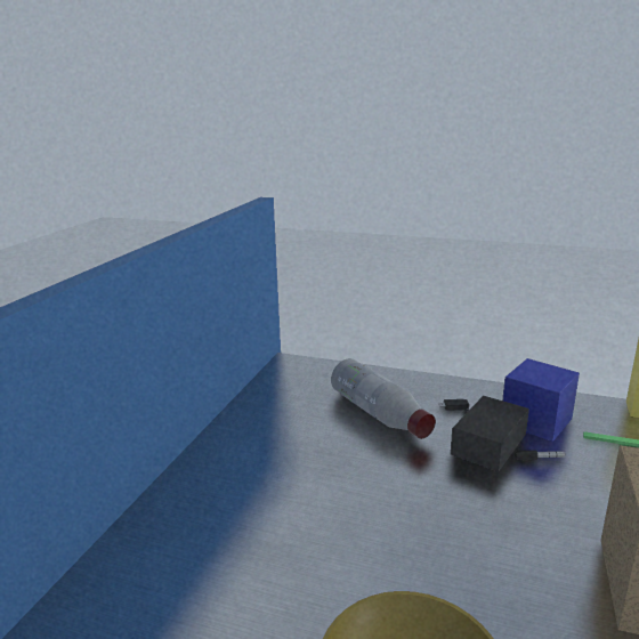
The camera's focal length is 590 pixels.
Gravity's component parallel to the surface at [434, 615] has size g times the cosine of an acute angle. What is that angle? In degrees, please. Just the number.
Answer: 39
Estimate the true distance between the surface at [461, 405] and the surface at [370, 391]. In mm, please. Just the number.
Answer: 119
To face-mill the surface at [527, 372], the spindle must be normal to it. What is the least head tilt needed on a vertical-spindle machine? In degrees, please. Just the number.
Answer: 0
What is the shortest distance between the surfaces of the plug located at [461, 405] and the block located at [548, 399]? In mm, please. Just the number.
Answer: 43
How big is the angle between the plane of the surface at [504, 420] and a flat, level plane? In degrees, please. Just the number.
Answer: 0
